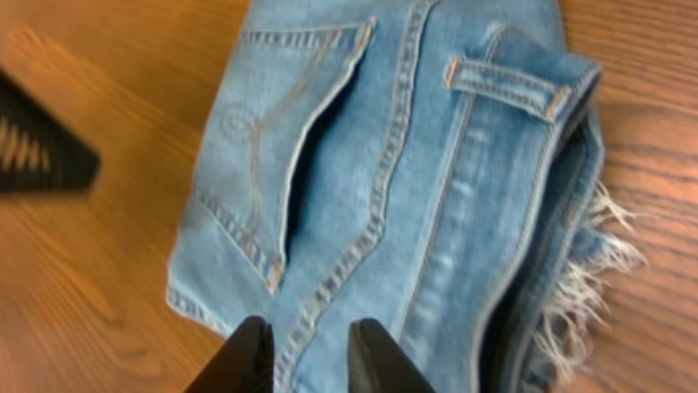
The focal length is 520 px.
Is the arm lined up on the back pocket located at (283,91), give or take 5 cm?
yes
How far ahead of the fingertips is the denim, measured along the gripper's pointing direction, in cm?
14.7
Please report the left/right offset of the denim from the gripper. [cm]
4.2 right
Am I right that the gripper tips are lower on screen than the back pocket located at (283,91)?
yes
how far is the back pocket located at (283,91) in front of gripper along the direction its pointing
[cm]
21.7
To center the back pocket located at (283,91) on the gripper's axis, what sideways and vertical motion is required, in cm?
1.6 left / 2.0 down
